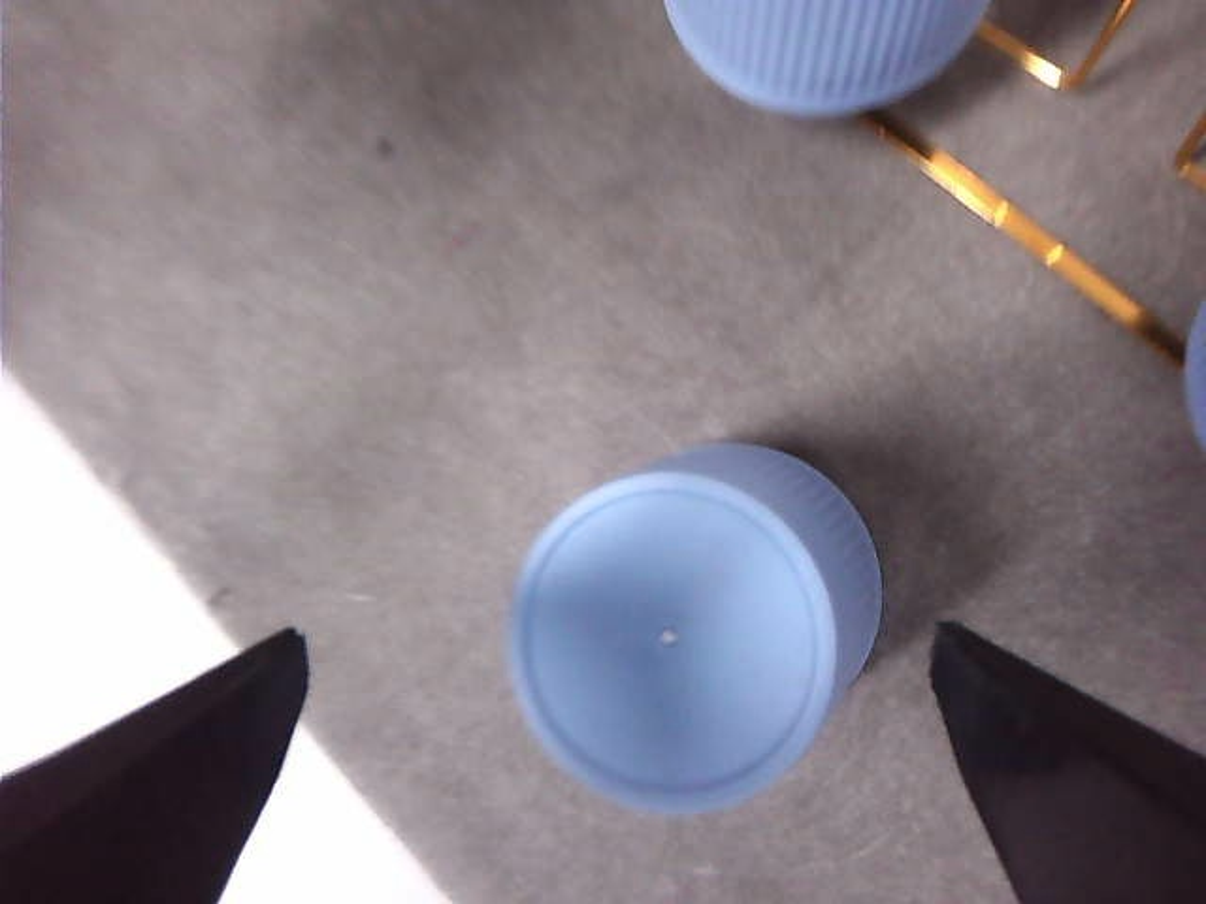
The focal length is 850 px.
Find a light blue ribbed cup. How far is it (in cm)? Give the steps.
Location: (701, 597)
Edge pixels: (551, 525), (826, 713)
Size in pixels = √((826 - 551)² + (713 - 525)²) = 333 px
True size ≈ 5.5 cm
Depth = focal length · true size / size in pixels = 850 · 5.5 / 333 = 14.0 cm
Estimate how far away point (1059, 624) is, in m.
0.225
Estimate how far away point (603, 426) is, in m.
0.258
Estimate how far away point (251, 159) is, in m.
0.294
